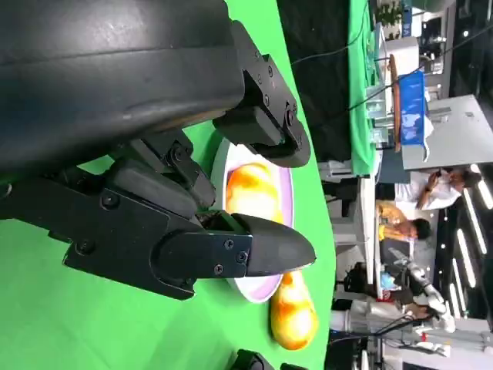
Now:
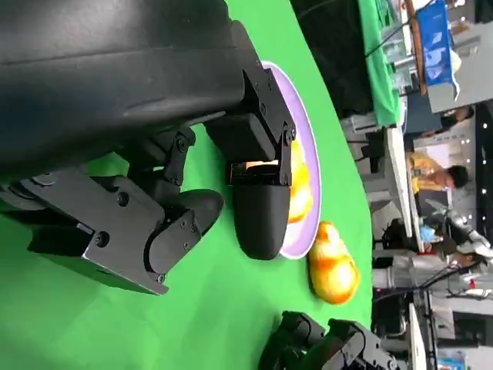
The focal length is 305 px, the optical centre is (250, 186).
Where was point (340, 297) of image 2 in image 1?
[296, 343]
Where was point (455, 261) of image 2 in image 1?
[410, 312]
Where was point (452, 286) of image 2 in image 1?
[405, 337]
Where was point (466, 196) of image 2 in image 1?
[427, 248]
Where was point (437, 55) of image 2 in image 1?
[412, 119]
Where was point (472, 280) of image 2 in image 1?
[424, 333]
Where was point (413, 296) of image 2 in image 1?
[367, 342]
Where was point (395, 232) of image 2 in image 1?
[357, 275]
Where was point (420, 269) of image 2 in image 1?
[376, 316]
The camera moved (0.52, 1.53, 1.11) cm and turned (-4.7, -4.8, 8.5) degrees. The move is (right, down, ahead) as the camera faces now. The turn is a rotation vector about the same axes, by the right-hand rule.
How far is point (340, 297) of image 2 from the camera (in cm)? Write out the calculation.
Match in image 1: (296, 343)
Lens distortion: small
Corrected for the turn = (296, 343) rotated by (4.7, 4.8, -8.5) degrees = (341, 305)
Parallax in y = 305 − 297 = 8 px, too small to triangulate
Depth ≈ 37.0 cm
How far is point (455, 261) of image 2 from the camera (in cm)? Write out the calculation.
Match in image 1: (410, 312)
Lens distortion: small
Corrected for the turn = (410, 312) rotated by (4.7, 4.8, -8.5) degrees = (455, 262)
Parallax in y = 262 − 261 = 1 px, too small to triangulate
Depth ≈ 250.6 cm
